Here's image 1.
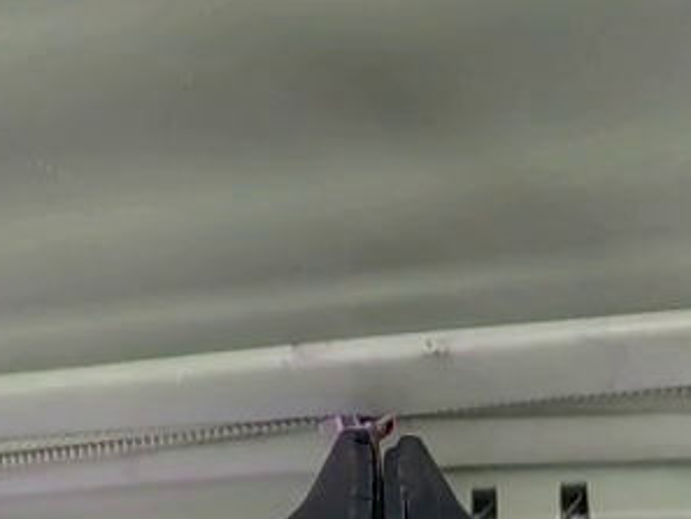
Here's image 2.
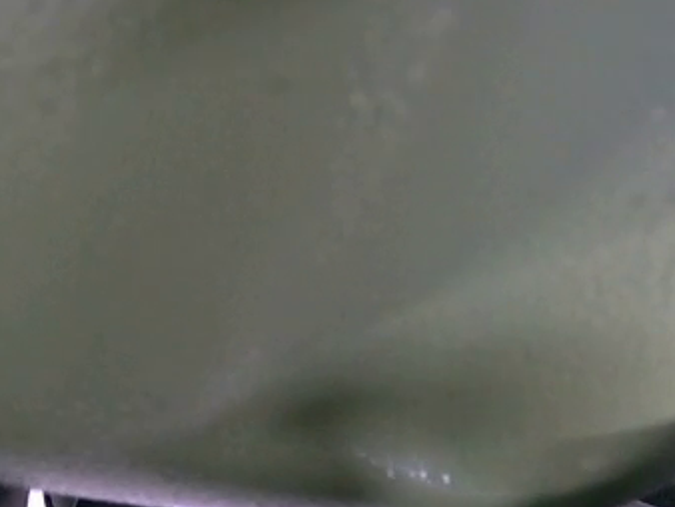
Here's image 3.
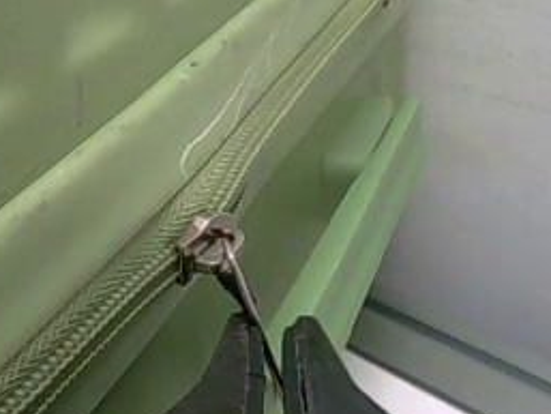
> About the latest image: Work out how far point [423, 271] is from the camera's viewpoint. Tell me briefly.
Maybe 39.2 cm.
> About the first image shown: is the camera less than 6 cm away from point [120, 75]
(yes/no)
no
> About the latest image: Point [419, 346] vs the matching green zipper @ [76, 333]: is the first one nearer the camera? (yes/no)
no
